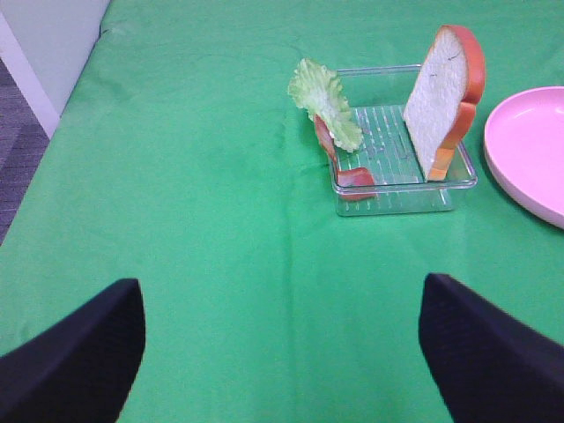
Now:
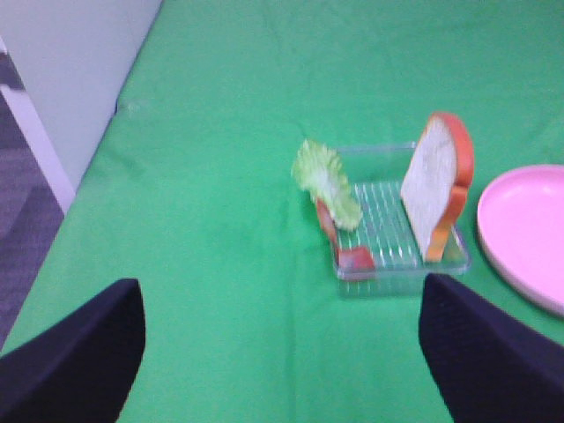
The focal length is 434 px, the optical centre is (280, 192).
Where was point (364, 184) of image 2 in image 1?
[365, 108]
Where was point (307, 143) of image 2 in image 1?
[304, 61]
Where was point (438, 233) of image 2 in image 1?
[443, 152]
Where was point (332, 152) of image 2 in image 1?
[332, 74]
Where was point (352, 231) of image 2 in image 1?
[352, 152]
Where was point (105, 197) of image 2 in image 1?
[91, 122]
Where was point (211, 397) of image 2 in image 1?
[207, 312]
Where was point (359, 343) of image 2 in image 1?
[359, 260]
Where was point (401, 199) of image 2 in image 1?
[404, 121]
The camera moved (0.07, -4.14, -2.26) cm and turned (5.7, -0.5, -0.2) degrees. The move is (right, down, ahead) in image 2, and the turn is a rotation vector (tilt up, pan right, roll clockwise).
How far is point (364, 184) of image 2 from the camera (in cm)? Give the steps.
Match in image 1: (365, 108)
Lens distortion: small
Corrected for the turn = (365, 108) rotated by (-5.7, 0.5, 0.2) degrees = (368, 152)
Shift in y = 152 − 184 = -32 px
Pixels from centre = 152 − 192 = -40 px
Depth = (focal length × move down − pixels from centre × move ahead) ÷ shift = (434 × (-4.14) − (-40) × (-2.26)) ÷ (-32) = (-1796.76 − 90.4) ÷ (-32) = -1887.16 ÷ (-32) = 59.0 cm
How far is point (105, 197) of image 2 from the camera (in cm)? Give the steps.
Match in image 1: (91, 122)
Lens distortion: small
Corrected for the turn = (91, 122) rotated by (-5.7, 0.5, 0.2) degrees = (98, 165)
Shift in y = 165 − 197 = -32 px
Pixels from centre = 165 − 192 = -27 px
Depth = (focal length × move down − pixels from centre × move ahead) ÷ shift = (434 × (-4.14) − (-27) × (-2.26)) ÷ (-32) = (-1796.76 − 61.02) ÷ (-32) = -1857.78 ÷ (-32) = 58.1 cm
